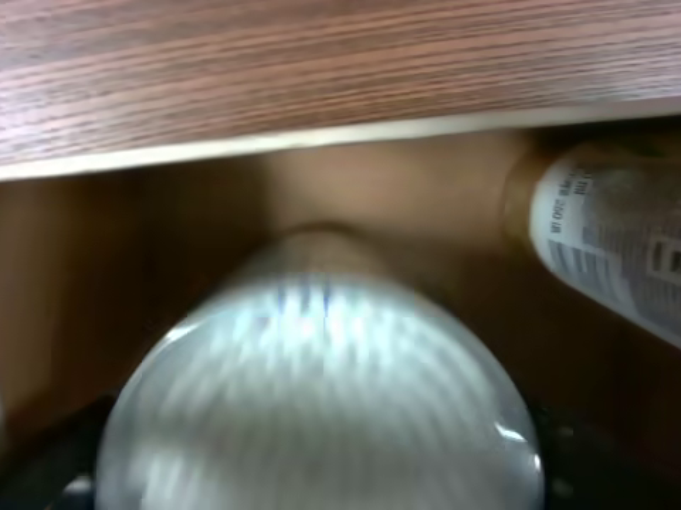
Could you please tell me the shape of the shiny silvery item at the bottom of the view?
It has a rounded, dome-like outline.
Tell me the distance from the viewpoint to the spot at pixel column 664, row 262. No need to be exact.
~4 inches
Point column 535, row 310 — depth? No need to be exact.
~7 inches
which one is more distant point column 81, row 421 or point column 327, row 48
point column 327, row 48
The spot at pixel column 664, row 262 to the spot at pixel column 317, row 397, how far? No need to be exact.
~3 inches
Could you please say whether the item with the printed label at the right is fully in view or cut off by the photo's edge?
Cut off by the edge
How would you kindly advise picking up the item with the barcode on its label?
Grip its sides gently and lift slowly.
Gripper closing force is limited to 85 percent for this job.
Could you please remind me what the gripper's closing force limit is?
85 percent
